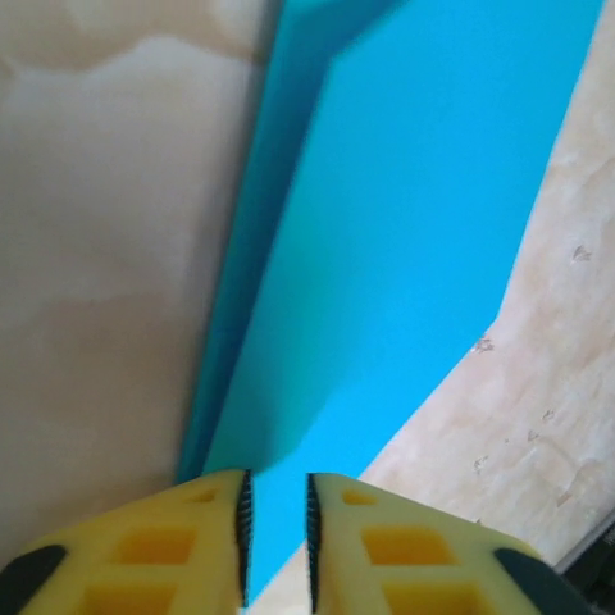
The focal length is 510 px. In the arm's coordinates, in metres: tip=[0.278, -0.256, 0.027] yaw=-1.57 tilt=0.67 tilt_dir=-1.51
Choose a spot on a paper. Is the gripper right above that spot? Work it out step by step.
Paper: pixel (413, 256)
Going straight down, the gripper lands at: (252, 469)
Offset right in the picture ≈ 0.041 m
Offset up in the picture ≈ 0.037 m
Picture right, in the arm's axes = (cos(yaw), sin(yaw)) = (cos(-1.57), sin(-1.57)) = (0.001, -1.000)
Picture up, in the arm's axes = (-sin(yaw), cos(yaw)) = (1.000, 0.001)
Move = offset right × picture right + offset up × picture up = 0.041 × (0.001, -1.000) + 0.037 × (1.000, 0.001) = (0.037, -0.041) m
Target = tip + move = (0.278, -0.256) + (0.037, -0.041) = (0.315, -0.297) m
Distance to move = √(0.037² + (-0.041)²) = 0.055 m
Lined up (within 0.02 m)? 0.055 ≥ 0.02, so no
